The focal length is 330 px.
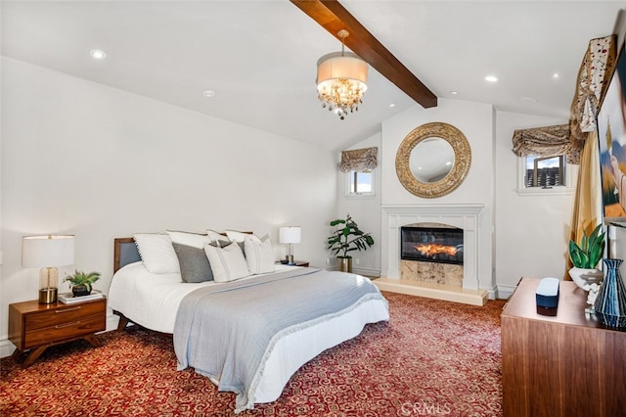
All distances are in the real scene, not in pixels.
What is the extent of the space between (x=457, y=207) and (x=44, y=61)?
214 inches

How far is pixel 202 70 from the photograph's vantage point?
3615mm

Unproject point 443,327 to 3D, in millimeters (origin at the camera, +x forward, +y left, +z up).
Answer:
(3809, -1500, -1365)

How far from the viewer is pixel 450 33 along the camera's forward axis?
2967 mm

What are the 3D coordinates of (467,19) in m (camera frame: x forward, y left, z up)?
(2.67, -1.24, 1.52)

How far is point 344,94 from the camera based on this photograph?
289 cm

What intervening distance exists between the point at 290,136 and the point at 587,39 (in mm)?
4196

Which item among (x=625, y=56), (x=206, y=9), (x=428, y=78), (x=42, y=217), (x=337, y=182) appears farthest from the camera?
(x=337, y=182)

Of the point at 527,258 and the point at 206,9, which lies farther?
the point at 527,258

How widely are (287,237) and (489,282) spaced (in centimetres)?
319

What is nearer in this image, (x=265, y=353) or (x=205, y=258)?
(x=265, y=353)

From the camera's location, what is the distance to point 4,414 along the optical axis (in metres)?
2.11

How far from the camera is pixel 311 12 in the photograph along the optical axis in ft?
9.00

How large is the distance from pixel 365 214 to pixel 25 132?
5305 millimetres

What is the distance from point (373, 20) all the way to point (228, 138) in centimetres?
274

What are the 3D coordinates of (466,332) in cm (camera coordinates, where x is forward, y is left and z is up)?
(365, -169, -136)

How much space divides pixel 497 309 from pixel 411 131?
308 centimetres

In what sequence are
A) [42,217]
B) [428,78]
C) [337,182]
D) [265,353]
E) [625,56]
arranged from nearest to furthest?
[625,56] → [265,353] → [42,217] → [428,78] → [337,182]

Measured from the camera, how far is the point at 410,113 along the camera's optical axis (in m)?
5.76

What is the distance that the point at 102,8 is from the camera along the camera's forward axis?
256 cm

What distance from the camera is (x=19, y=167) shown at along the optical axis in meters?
3.07

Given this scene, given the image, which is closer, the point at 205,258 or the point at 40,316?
the point at 40,316

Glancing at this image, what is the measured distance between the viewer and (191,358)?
2.65 metres
